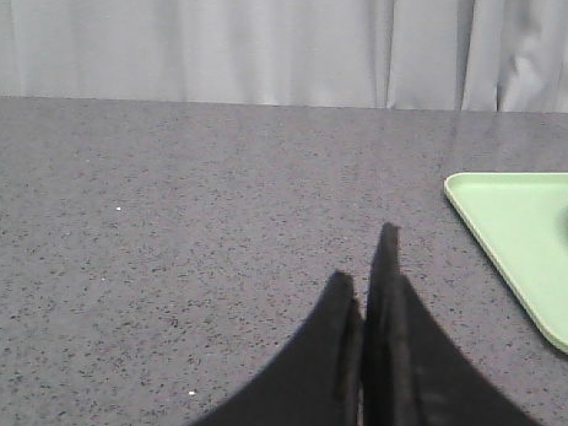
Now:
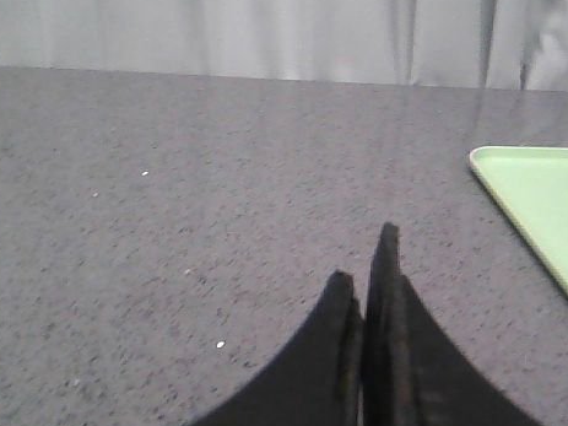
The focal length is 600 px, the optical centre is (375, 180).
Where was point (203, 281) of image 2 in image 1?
[175, 324]
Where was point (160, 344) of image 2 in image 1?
[130, 393]
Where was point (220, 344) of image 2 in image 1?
[191, 393]
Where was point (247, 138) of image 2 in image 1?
[223, 168]
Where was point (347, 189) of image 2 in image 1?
[322, 221]
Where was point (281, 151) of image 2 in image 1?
[257, 182]
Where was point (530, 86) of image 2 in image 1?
[505, 108]
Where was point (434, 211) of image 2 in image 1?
[408, 242]
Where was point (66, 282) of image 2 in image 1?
[37, 329]
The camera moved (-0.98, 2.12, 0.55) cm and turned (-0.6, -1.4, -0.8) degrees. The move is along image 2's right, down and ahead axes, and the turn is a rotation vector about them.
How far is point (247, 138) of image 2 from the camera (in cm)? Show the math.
Match in image 1: (223, 168)
Lens distortion: small
With the camera's turn undone = (223, 168) rotated by (0.6, 1.4, 0.8) degrees = (239, 160)
Shift in y = 160 - 138 = 22 px
Pixels from centre = 160 - 180 = -20 px
Depth = (focal length × move down - pixels from centre × move ahead) / shift = (600 × 2.12 - (-20) × 0.55) / 22 = (1272 - (-11)) / 22 = 1283 / 22 = 58.3 cm
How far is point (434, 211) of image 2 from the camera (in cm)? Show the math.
Match in image 1: (408, 242)
Lens distortion: small
With the camera's turn undone = (408, 242) rotated by (0.6, 1.4, 0.8) degrees = (422, 236)
Shift in y = 236 - 211 = 25 px
Pixels from centre = 236 - 180 = 56 px
Depth = (focal length × move down - pixels from centre × move ahead) / shift = (600 × 2.12 - 56 × 0.55) / 25 = (1272 - 30.8) / 25 = 1241.2 / 25 = 49.6 cm
